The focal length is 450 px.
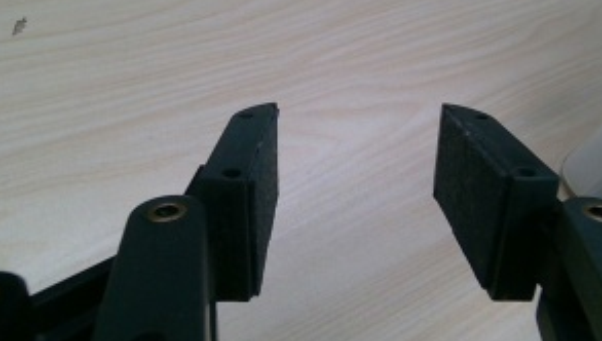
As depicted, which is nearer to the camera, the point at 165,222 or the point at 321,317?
the point at 165,222

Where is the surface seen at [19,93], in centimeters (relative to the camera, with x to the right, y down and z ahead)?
(-14.2, -3.9, 23.1)

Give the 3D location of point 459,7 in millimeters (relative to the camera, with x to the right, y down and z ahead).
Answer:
(118, -122, 318)

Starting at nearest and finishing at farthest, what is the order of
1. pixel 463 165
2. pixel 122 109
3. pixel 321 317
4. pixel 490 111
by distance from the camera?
pixel 463 165, pixel 321 317, pixel 122 109, pixel 490 111

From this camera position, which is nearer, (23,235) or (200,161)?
(23,235)

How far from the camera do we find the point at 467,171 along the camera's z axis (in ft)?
0.311

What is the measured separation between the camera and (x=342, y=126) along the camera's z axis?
0.242m

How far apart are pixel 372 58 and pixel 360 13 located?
4.5 centimetres

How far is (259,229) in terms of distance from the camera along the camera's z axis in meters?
0.087

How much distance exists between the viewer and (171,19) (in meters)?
0.275

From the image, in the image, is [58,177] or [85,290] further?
[58,177]

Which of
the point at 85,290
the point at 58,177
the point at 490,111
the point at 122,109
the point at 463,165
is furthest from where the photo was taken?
the point at 490,111

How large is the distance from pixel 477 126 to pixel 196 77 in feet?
0.612

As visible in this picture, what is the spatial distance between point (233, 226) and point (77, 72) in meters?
0.202

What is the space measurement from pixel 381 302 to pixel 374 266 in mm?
16

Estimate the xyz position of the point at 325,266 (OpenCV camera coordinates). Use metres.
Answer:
(0.011, 0.041, 0.197)

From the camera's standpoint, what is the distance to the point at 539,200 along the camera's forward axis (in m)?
0.078

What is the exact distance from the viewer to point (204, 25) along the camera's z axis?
0.902 ft

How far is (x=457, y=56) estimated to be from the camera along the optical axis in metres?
0.286

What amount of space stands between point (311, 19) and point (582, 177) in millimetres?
186

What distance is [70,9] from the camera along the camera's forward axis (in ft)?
0.885

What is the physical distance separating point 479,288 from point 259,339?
0.098 m

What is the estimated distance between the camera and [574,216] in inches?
2.77
